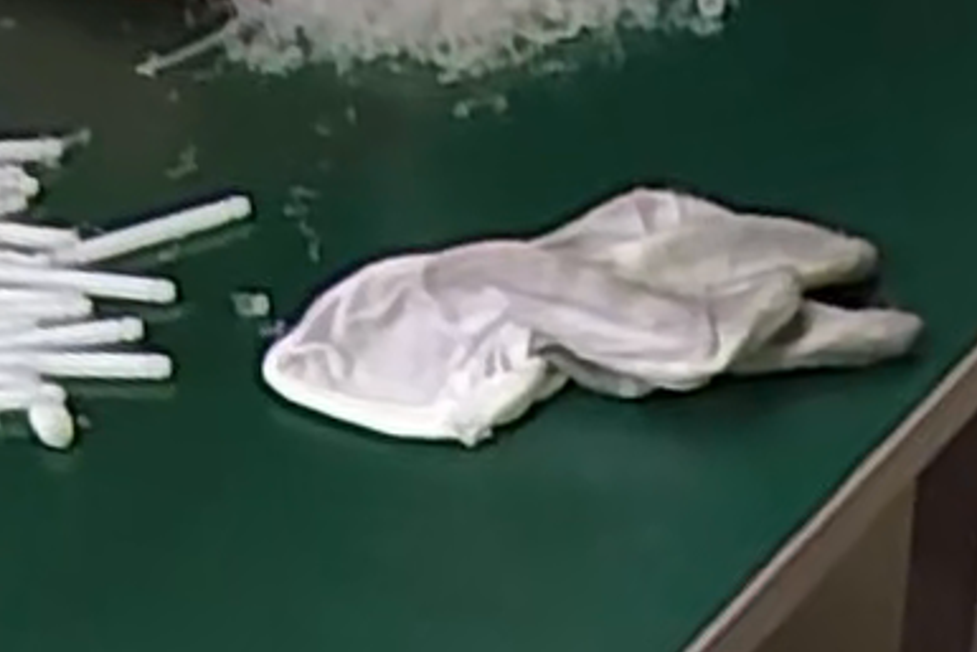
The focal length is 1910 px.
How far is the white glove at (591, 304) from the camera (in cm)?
48.3
